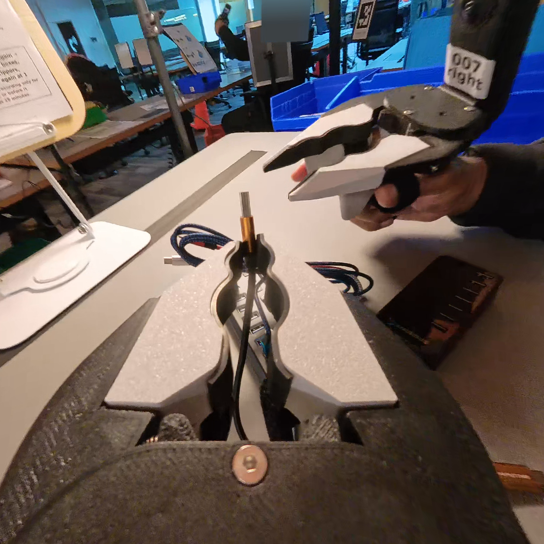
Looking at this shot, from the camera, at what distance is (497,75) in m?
0.208

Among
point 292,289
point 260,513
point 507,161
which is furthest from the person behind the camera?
point 507,161

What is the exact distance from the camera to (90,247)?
416mm

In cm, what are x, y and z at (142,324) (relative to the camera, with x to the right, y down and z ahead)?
(-3.9, 1.5, 8.2)

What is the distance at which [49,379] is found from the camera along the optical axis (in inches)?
9.95

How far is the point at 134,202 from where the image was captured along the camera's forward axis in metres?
0.525

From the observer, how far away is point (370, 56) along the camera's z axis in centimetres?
440.0

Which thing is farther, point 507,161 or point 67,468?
point 507,161

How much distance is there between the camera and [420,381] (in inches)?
2.83

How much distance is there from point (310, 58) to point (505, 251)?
172.80 inches

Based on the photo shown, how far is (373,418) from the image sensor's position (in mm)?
64

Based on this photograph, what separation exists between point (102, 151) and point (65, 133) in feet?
4.825

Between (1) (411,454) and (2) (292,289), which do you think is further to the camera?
(2) (292,289)

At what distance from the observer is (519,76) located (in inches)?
19.24

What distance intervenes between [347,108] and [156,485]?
27.5cm

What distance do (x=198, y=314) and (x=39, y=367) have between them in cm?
28.3

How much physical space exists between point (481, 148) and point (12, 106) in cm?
51.9

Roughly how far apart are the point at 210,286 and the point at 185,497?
2.45 inches

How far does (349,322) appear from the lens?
8.7cm

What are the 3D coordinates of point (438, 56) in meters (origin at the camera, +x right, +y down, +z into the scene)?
(0.393, -0.521, 0.727)

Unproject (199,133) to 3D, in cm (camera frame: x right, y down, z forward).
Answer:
(-110.7, -203.9, 415.0)

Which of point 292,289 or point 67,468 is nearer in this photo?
point 67,468

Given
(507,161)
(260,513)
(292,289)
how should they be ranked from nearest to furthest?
(260,513) → (292,289) → (507,161)
